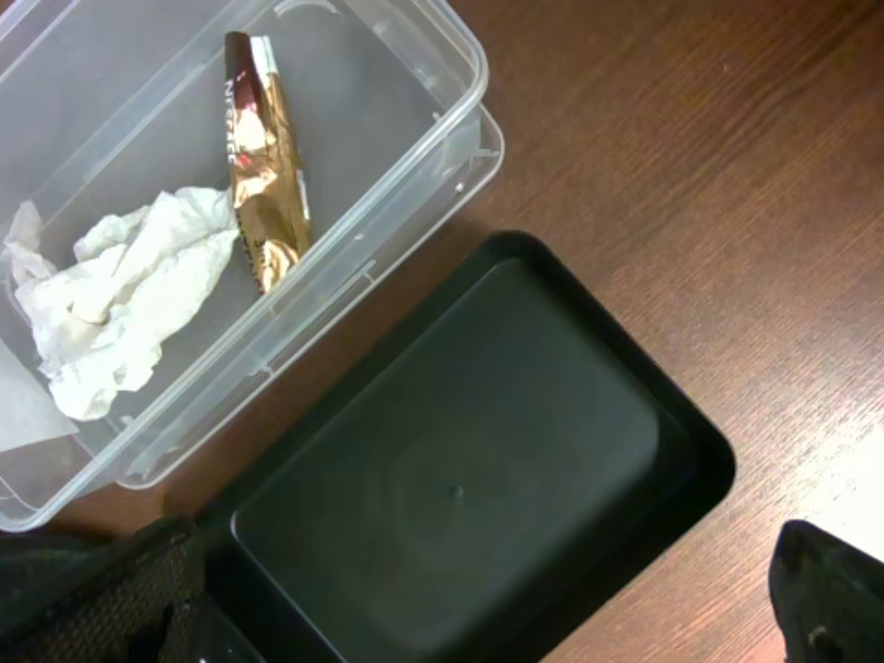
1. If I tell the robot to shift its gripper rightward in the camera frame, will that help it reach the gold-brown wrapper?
No.
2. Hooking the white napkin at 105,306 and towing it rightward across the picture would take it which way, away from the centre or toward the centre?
Toward the centre.
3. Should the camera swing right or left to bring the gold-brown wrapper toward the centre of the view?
Left.
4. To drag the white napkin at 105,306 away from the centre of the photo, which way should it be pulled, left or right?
Left.
